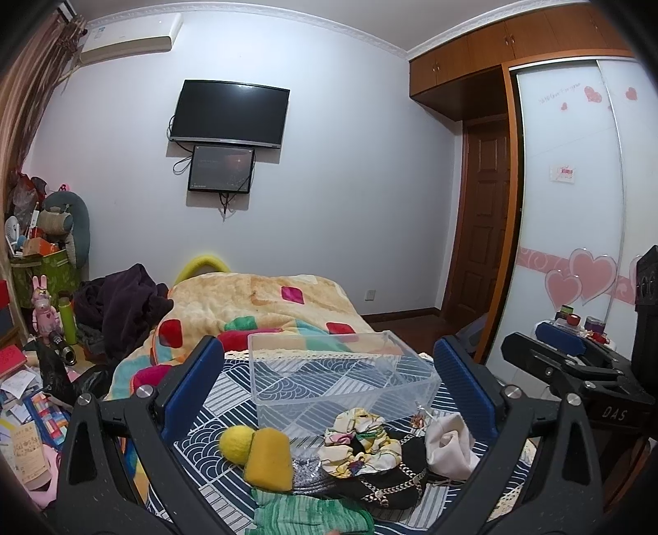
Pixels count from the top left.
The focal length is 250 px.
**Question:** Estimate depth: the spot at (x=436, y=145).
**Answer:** Estimated at 80 in.

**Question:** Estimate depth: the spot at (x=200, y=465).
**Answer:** Estimated at 7 in.

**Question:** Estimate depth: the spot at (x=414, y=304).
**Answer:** Estimated at 93 in.

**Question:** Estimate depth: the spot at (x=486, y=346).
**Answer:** Estimated at 49 in.

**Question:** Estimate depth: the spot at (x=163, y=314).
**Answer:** Estimated at 26 in.

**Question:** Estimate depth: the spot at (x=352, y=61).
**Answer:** Estimated at 61 in.

